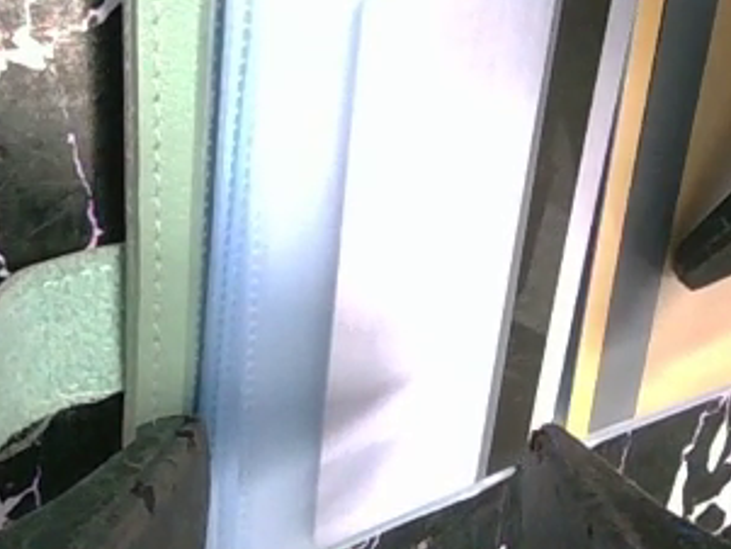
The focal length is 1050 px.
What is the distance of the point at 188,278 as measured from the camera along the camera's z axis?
0.138 meters

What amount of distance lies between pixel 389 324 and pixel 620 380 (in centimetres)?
6.3

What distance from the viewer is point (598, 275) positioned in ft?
0.596

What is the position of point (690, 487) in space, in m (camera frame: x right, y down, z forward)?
(0.084, 0.055, 0.269)

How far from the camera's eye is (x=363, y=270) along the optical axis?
14.9 cm

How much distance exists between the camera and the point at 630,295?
0.189m

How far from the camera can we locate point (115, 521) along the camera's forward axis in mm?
100

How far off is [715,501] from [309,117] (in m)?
0.198

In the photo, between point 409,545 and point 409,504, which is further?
point 409,545

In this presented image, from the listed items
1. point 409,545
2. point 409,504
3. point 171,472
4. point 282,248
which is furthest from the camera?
point 409,545

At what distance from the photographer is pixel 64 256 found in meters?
0.130

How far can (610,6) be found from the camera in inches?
6.23

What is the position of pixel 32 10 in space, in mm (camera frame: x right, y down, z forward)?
(-36, -29, 116)

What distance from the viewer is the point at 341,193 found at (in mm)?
142

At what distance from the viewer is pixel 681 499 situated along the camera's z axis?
0.269m

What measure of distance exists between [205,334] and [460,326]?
0.043 m

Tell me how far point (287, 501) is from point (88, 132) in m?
0.064

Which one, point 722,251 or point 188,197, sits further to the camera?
point 722,251

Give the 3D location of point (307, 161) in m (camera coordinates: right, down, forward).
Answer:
(-0.007, -0.014, 0.137)

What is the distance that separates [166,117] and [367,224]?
0.033 m

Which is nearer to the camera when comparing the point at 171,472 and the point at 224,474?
the point at 171,472

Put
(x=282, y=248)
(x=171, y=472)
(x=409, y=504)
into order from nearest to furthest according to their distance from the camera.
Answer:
(x=171, y=472)
(x=282, y=248)
(x=409, y=504)
